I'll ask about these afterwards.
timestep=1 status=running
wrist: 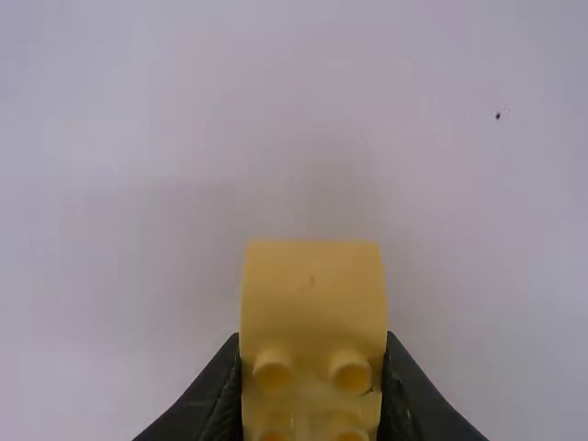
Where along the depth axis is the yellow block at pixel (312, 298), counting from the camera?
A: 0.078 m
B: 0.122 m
A
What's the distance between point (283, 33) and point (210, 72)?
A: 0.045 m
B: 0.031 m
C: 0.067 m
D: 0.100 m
B
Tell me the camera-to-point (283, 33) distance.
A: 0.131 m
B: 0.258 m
A
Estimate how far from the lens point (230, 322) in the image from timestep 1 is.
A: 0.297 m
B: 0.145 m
B
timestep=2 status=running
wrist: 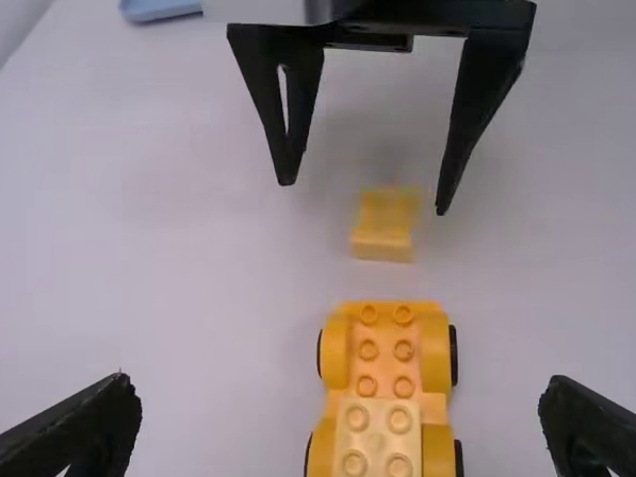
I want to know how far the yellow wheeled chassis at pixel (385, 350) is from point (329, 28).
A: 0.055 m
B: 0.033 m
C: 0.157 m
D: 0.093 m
C
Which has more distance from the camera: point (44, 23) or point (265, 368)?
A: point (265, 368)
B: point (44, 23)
B
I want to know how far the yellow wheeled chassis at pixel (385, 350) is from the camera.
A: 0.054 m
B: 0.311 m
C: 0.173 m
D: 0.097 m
C
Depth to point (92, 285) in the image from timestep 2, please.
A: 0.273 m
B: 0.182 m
A
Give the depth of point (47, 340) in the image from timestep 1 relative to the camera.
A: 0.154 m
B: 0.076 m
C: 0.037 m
A
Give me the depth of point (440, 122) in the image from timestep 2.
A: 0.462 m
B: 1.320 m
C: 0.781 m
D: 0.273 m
D
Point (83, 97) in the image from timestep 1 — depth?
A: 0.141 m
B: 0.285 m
A
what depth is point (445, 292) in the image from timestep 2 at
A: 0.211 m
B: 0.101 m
A
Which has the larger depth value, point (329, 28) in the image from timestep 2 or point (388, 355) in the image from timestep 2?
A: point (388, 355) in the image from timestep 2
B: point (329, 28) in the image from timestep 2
B
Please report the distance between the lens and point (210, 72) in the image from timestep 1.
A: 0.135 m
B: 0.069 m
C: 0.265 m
A
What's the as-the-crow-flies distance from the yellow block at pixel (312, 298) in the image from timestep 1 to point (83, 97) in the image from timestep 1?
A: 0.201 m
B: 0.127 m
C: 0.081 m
B
